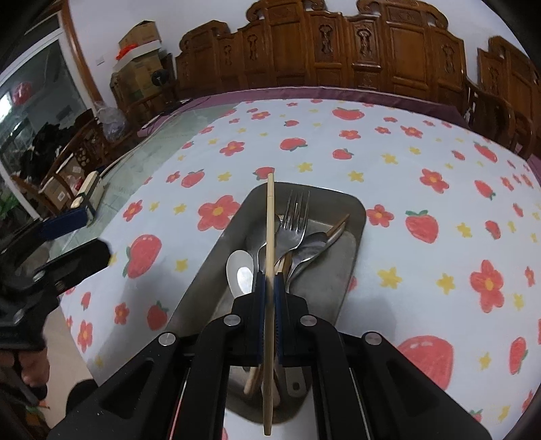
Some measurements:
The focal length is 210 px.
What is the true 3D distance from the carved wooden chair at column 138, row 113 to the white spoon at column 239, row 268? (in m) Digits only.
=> 1.762
